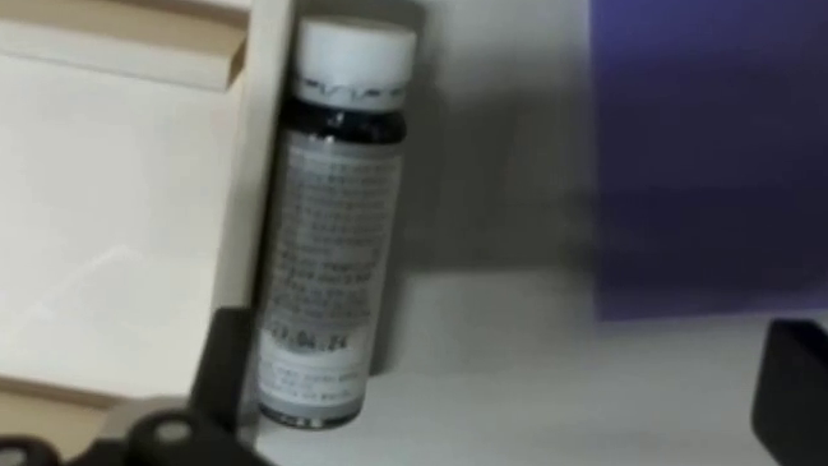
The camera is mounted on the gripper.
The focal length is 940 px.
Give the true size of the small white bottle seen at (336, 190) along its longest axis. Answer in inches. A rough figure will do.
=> 3 inches
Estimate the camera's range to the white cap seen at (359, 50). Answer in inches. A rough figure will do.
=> 6 inches
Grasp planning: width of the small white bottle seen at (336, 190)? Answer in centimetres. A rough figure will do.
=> 2 centimetres
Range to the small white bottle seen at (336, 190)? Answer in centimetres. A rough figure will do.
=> 17 centimetres
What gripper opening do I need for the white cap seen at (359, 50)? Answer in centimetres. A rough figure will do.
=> 2 centimetres
